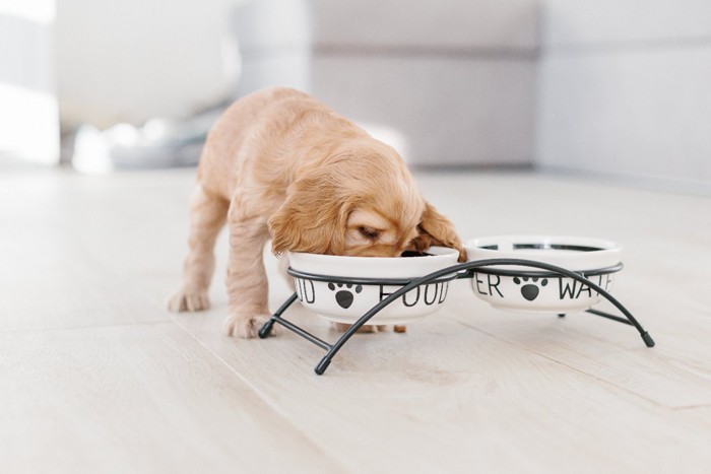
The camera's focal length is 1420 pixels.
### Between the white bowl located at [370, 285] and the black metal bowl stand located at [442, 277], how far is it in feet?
Approximately 0.2 feet

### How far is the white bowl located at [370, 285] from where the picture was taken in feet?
Approximately 4.0 feet

